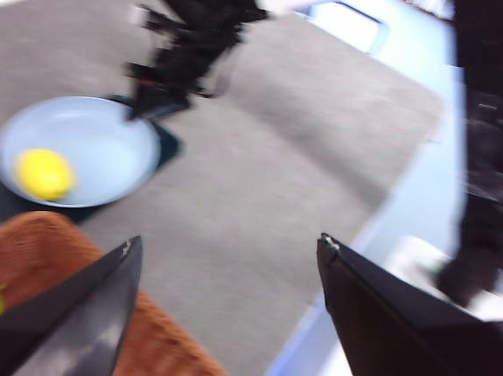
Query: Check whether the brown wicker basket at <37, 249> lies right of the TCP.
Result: no
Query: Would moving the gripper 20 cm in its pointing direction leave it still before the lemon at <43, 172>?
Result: yes
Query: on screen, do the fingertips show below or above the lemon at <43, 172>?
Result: below
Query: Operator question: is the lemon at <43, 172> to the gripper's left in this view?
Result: yes
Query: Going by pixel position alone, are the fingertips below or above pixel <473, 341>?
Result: above
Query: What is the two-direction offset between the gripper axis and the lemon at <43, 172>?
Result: left by 0.232 m; down by 0.105 m
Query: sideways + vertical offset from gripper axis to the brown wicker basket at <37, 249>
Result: left by 0.217 m; down by 0.171 m
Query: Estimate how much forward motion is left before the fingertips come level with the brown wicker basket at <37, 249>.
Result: 0.272 m
